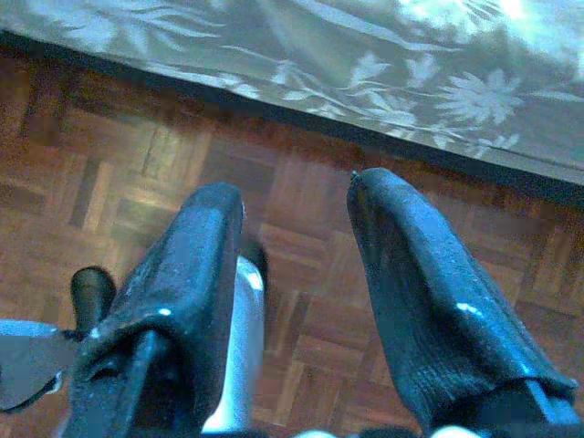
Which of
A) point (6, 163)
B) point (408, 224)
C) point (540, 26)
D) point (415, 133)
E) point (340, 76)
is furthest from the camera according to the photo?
point (6, 163)

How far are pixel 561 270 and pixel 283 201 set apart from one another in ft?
1.856

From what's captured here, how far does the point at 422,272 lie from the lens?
0.199 feet

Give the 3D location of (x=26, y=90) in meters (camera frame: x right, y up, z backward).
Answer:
(-0.468, 0.221, -0.646)

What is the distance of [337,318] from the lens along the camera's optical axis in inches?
27.55

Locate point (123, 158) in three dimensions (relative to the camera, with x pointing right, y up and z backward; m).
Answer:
(-0.302, 0.102, -0.659)

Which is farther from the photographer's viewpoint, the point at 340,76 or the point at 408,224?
the point at 340,76

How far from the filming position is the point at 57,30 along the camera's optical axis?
431 millimetres

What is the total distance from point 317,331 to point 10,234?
589 millimetres

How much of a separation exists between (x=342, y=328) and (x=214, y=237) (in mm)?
679

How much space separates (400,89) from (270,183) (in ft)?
1.057

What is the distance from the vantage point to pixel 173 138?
2.160 ft

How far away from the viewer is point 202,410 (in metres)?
0.068

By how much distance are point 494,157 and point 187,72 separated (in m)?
0.416

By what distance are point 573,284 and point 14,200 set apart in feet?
3.517

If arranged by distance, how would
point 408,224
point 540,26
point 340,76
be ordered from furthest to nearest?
point 340,76 → point 540,26 → point 408,224

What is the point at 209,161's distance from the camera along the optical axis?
663 mm

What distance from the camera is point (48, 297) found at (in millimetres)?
669

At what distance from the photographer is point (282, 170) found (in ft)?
2.196

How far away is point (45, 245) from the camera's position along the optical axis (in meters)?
0.663

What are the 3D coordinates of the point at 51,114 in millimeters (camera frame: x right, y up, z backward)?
(-427, 180, -650)

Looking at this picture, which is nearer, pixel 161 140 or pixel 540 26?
pixel 540 26
